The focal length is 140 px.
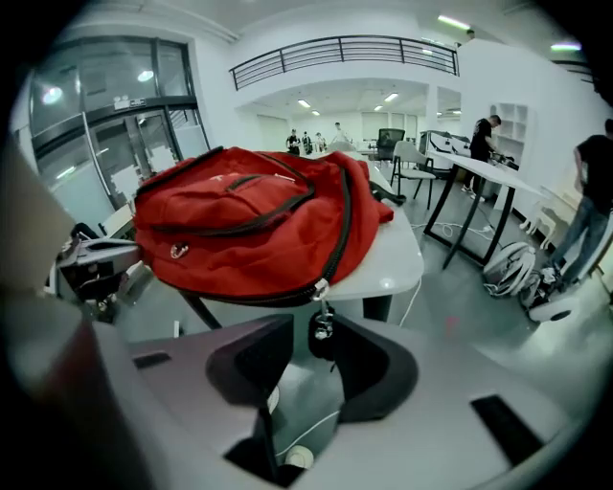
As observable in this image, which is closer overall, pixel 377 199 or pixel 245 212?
pixel 245 212

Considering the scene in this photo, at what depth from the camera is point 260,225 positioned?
0.478ft

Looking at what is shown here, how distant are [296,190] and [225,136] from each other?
447.2cm

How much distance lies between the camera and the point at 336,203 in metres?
0.197

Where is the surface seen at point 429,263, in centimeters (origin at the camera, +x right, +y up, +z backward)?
(94.5, -15.3, -98.0)

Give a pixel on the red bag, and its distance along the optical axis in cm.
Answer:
(245, 231), 14.7 cm

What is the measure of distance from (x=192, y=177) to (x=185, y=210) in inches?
3.97

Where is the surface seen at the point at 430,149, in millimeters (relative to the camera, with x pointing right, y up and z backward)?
(2575, 2076, -2294)

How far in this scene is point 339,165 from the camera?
0.770 ft

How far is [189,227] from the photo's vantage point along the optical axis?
15.5 cm

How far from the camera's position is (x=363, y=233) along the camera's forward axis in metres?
0.148

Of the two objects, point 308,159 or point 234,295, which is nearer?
point 234,295

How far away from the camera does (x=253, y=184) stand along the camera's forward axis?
17.5 cm

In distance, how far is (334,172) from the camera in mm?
232

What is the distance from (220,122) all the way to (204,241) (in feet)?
14.968

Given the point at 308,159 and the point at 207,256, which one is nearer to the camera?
the point at 207,256

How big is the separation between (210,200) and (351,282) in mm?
188

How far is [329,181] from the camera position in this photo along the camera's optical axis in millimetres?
237
